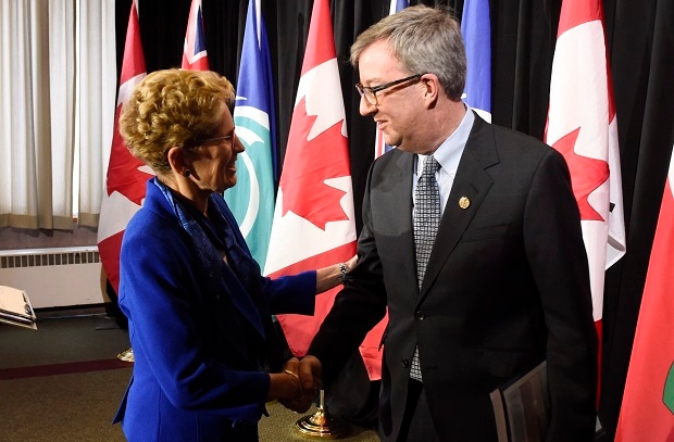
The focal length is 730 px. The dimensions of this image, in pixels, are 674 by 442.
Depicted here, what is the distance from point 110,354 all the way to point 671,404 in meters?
3.81

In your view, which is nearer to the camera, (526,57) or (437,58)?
(437,58)

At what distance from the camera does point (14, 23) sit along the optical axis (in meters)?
5.58

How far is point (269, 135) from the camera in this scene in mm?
3926

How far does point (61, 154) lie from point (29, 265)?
92 cm

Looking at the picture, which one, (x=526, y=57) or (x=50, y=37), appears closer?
(x=526, y=57)

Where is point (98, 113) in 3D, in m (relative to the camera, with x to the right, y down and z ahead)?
(-1.93, -0.87, 5.89)

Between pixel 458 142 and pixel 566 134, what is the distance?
3.38 ft

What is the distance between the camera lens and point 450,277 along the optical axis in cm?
146

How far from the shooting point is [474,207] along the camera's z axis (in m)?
1.45

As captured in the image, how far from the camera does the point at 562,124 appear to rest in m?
2.43

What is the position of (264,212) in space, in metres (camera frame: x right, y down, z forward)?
(-0.39, -0.05, 3.90)

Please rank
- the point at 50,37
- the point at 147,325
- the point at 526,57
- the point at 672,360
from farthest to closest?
the point at 50,37
the point at 526,57
the point at 672,360
the point at 147,325

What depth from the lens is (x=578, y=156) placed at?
239 centimetres

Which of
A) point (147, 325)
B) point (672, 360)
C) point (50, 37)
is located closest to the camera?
point (147, 325)

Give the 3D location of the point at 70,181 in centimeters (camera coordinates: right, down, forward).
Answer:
(-215, -32, 588)

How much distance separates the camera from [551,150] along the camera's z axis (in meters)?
1.42

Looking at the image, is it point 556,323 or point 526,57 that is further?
point 526,57

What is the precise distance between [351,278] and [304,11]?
2915 mm

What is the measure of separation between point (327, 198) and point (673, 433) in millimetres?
1770

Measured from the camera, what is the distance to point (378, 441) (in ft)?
11.4

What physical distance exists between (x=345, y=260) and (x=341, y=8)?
1.50 meters

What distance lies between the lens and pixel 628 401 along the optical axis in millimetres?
2240
